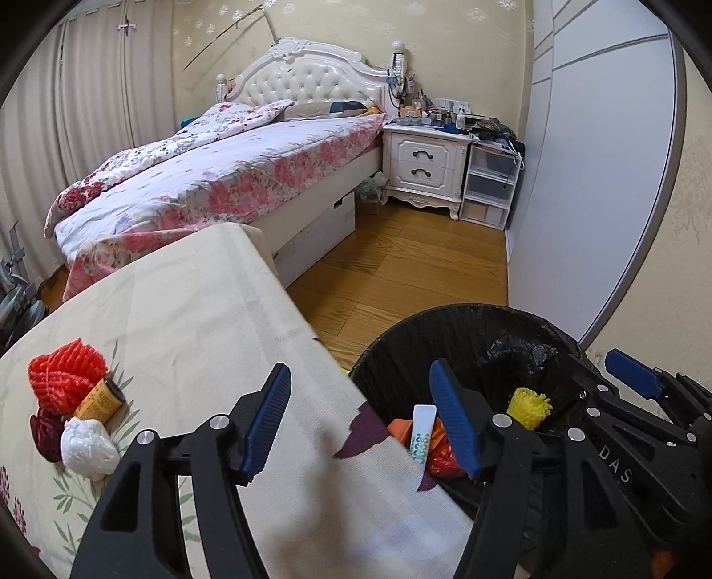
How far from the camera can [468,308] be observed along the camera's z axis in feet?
0.98

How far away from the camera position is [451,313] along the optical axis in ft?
0.98

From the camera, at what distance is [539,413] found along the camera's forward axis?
0.769 feet

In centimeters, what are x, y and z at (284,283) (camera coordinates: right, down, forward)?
(-32.5, -6.8, 114.0)

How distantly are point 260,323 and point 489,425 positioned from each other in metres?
0.16

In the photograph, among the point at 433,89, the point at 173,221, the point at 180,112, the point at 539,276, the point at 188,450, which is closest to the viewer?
the point at 188,450

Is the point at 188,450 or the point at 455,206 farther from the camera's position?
the point at 455,206

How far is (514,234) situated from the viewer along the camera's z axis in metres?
1.33

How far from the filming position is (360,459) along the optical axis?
12.1cm

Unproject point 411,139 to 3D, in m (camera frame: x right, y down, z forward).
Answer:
(0.307, -0.951, 1.413)

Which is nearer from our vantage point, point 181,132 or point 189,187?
point 189,187

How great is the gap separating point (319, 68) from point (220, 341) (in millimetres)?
2284

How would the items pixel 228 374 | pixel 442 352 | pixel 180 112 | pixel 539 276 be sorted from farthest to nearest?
pixel 180 112
pixel 539 276
pixel 442 352
pixel 228 374

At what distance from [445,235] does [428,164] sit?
1.506 feet

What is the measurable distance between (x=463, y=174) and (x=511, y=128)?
0.61 m

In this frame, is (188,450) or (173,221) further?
(173,221)

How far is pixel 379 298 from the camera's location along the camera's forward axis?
113.6cm

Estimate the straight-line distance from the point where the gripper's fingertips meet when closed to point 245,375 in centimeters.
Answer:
7.8

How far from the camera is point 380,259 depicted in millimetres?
1326

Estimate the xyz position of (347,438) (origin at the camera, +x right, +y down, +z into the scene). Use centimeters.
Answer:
(-0.7, 7.3, 13.0)

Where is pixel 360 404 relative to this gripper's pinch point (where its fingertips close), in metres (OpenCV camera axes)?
(0.000, 0.024, 0.014)

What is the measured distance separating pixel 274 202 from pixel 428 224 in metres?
1.04

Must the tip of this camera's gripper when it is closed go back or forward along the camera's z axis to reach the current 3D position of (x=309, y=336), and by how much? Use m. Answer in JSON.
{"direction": "forward", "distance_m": 0.051}

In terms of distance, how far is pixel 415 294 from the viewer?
1.16 metres

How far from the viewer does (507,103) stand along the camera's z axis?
1315mm

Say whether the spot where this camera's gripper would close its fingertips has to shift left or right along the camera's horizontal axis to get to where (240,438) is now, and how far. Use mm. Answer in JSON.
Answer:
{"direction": "left", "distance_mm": 36}

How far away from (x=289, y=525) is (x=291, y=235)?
1.01m
